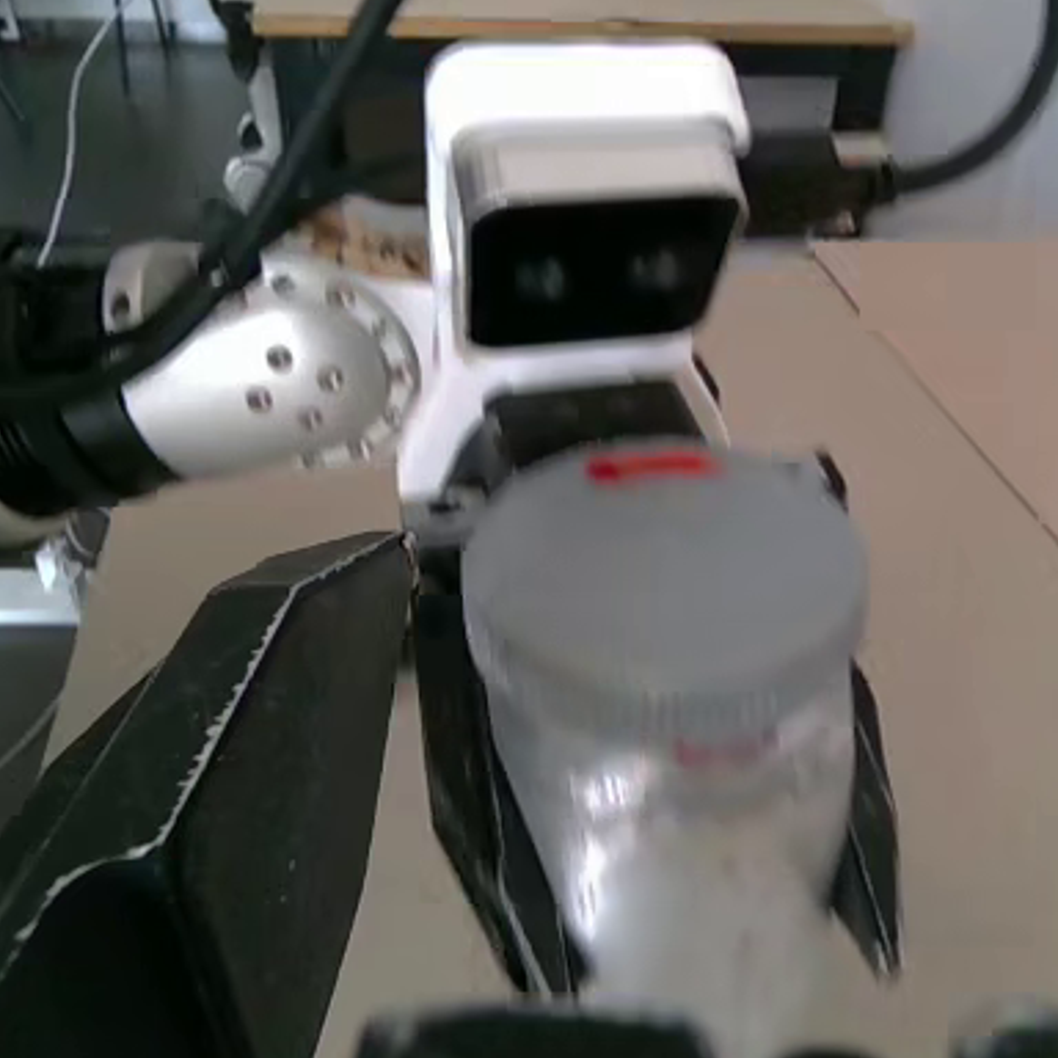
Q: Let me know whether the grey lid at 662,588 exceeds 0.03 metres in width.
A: yes
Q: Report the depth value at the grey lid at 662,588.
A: approx. 12.1 centimetres
